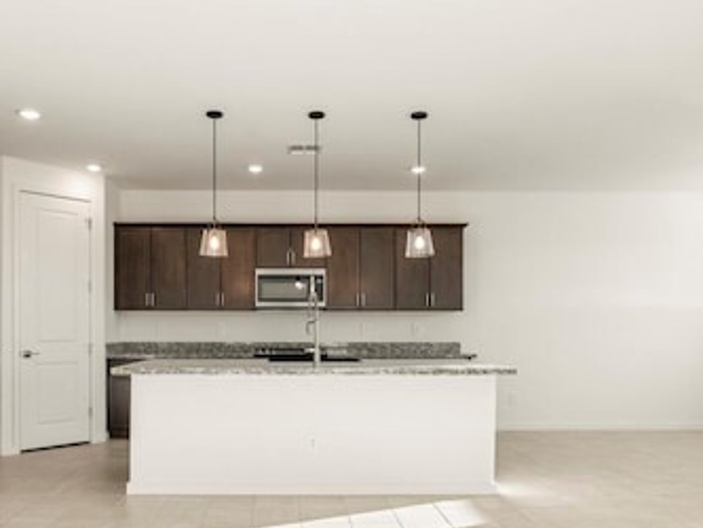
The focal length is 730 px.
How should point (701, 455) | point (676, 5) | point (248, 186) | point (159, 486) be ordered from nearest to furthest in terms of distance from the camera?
point (676, 5), point (159, 486), point (701, 455), point (248, 186)

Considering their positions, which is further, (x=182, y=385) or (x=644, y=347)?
(x=644, y=347)

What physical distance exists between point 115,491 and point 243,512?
1118 millimetres

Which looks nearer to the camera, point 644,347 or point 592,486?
point 592,486

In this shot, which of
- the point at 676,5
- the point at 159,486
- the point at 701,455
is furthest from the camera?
the point at 701,455

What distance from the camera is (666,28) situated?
13.1 feet

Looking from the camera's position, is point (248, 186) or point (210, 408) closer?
point (210, 408)

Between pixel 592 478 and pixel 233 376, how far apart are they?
9.44 ft

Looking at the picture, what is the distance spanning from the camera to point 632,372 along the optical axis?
8347 mm

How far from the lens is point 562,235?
27.8 ft

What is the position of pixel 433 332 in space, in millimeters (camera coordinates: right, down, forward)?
(905, 788, 8172)

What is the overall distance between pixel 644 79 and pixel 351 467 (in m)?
3.14

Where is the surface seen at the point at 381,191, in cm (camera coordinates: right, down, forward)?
(31, -78, 820)

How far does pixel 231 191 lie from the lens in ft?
26.4

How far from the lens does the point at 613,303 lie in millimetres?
8431

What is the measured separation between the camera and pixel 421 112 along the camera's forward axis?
5.36 meters

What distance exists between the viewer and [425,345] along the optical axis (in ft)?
26.6

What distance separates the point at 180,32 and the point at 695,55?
2876 mm

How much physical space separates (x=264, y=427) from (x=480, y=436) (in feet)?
5.01

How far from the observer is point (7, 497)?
467cm

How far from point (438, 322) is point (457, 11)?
488 cm

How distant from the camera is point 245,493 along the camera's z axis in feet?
16.1

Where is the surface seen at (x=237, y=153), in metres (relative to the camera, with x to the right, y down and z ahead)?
(-1.01, -0.95, 6.44)
